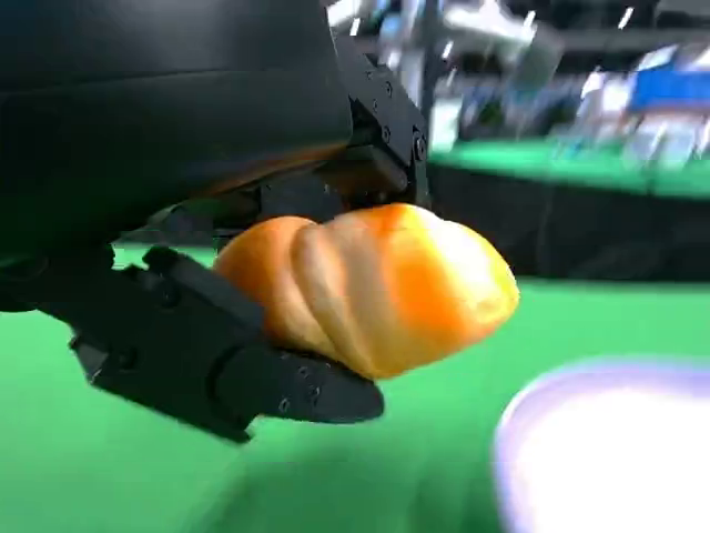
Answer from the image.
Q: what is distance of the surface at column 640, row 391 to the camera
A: Roughly 23.7 cm.
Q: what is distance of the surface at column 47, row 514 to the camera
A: Roughly 17.3 cm.
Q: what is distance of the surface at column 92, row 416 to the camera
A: Roughly 23.7 cm.
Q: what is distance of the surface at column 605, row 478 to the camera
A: Roughly 19.0 cm.
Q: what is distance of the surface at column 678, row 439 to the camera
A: Roughly 21.4 cm.
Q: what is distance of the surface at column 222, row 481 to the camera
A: Roughly 19.1 cm.
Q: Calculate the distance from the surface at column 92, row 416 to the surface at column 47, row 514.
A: Roughly 6.9 cm.
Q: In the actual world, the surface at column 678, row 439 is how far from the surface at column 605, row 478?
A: Roughly 5.6 cm.
